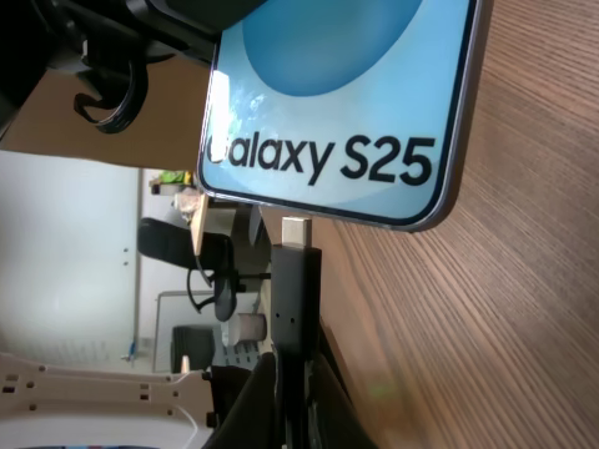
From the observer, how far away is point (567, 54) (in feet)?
0.77

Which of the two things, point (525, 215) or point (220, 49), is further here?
point (525, 215)

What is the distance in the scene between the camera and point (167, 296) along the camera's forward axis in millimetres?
3100

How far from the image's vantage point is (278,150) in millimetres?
96

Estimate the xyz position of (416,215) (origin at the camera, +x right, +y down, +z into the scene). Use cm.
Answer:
(2.2, -0.2, 7.5)

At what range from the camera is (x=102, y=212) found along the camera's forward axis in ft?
8.83

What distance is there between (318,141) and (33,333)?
3.63 metres

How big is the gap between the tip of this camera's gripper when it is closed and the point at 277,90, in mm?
67

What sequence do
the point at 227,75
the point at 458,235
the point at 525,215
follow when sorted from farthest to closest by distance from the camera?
1. the point at 458,235
2. the point at 525,215
3. the point at 227,75

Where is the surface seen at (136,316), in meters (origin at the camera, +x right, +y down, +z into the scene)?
(-1.274, 0.717, 3.143)

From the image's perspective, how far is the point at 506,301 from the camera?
0.27 meters

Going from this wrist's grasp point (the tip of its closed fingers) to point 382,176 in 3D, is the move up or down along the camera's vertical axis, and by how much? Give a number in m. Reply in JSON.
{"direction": "up", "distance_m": 0.044}

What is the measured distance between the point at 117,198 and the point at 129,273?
0.60 metres

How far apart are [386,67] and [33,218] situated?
309.0 cm

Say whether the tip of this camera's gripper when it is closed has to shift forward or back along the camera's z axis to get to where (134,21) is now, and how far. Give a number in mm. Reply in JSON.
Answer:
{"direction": "forward", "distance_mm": 22}

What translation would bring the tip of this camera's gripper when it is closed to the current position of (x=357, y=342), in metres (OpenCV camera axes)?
(0.066, 0.096, 0.354)

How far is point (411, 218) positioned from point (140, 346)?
3561 mm

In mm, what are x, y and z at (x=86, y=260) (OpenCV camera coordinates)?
(-1503, 251, 2828)

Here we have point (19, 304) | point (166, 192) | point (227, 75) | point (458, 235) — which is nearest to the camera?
point (227, 75)

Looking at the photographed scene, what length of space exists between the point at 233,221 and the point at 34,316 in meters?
1.73

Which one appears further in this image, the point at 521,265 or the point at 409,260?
the point at 409,260

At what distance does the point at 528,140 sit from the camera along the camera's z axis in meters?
0.26

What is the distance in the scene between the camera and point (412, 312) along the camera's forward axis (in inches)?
14.21

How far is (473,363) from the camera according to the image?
29.4cm

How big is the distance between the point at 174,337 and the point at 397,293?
305.6 cm

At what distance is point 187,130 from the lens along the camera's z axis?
79.8 centimetres

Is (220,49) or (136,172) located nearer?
(220,49)
